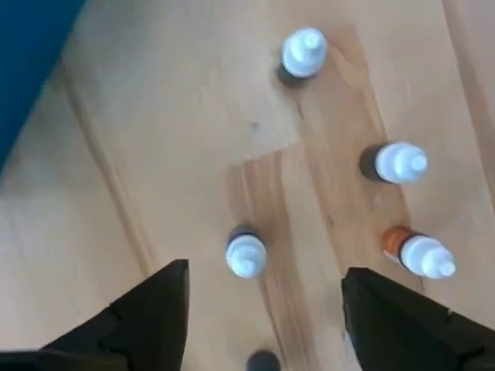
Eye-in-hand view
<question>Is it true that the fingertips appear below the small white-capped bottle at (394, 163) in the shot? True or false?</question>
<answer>True.</answer>
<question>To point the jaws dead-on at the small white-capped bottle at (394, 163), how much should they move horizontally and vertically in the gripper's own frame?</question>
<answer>Shift 0.055 m right and 0.021 m up.</answer>
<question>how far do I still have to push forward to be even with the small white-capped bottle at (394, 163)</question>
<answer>Close to 0.057 m.</answer>
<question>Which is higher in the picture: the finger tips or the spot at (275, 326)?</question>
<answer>The finger tips are higher in the picture.</answer>
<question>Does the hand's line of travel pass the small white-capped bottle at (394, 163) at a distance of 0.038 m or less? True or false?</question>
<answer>false</answer>
